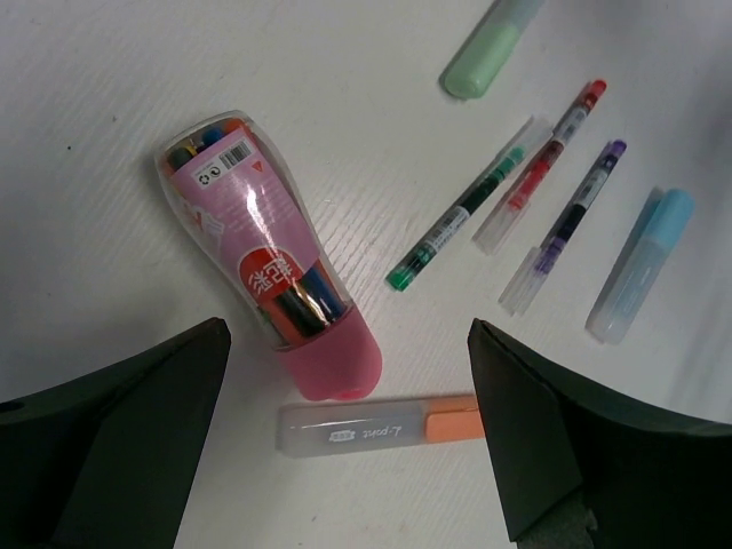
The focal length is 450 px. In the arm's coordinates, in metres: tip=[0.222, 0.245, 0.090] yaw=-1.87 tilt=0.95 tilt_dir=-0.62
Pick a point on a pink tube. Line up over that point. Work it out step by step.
Pink tube: at (276, 275)
Spot straight below the gripper: (313, 320)
Gap right in the image ≈ -0.015 m
Gap up in the image ≈ 0.019 m
Image right, in the arm's axes = (cos(yaw), sin(yaw)) = (cos(-1.87), sin(-1.87)) = (-0.295, -0.956)
Image up, in the arm's axes = (-sin(yaw), cos(yaw)) = (0.956, -0.295)
Move = gap right * image right + gap up * image up = -0.015 * (-0.295, -0.956) + 0.019 * (0.956, -0.295) = (0.023, 0.009) m
Target = tip + move = (0.222, 0.245) + (0.023, 0.009) = (0.245, 0.254) m
Length of the move = sqrt(0.023^2 + 0.009^2) = 0.025 m
Already lined up (within 0.02 m)? 0.025 >= 0.02, so no
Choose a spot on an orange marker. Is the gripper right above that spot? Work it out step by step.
Orange marker: at (378, 423)
Spot straight below the gripper: (313, 320)
Gap right in the image ≈ 0.043 m
Gap up in the image ≈ -0.056 m
Image right, in the arm's axes = (cos(yaw), sin(yaw)) = (cos(-1.87), sin(-1.87)) = (-0.295, -0.956)
Image up, in the arm's axes = (-sin(yaw), cos(yaw)) = (0.956, -0.295)
Move = gap right * image right + gap up * image up = 0.043 * (-0.295, -0.956) + (-0.056) * (0.956, -0.295) = (-0.066, -0.025) m
Target = tip + move = (0.222, 0.245) + (-0.066, -0.025) = (0.156, 0.220) m
Length of the move = sqrt((-0.066)^2 + (-0.025)^2) = 0.071 m
Lined up (within 0.02 m)? 0.071 >= 0.02, so no
